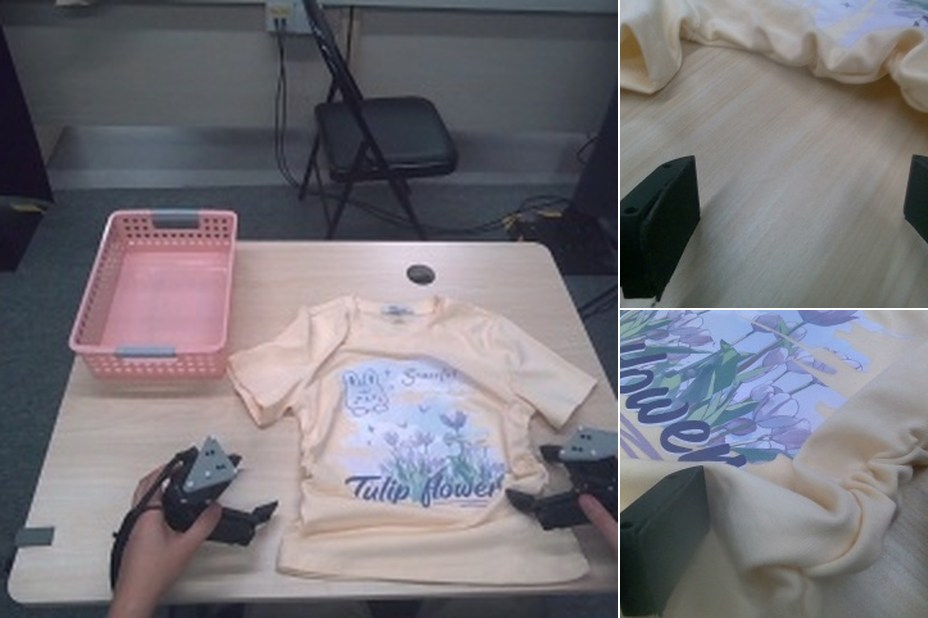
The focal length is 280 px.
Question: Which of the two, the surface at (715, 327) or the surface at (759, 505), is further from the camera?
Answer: surface at (715, 327)

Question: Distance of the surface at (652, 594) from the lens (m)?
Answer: 0.064

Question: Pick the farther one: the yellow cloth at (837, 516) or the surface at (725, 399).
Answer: surface at (725, 399)

